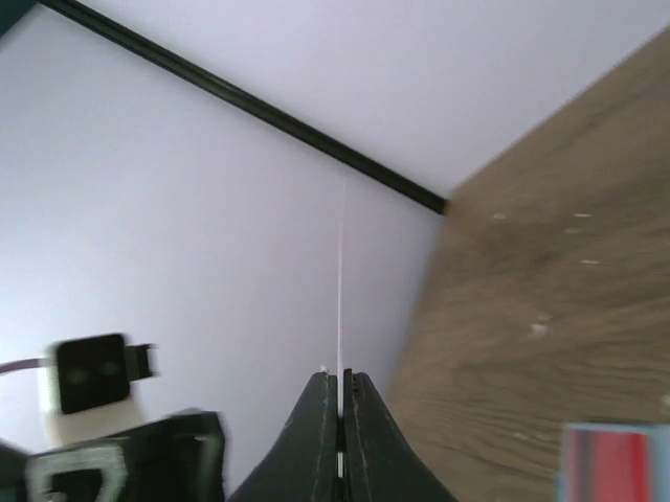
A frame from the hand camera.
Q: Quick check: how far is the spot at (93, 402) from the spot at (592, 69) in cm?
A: ~68.3 cm
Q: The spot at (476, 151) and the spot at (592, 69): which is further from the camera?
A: the spot at (476, 151)
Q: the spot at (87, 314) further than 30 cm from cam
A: yes
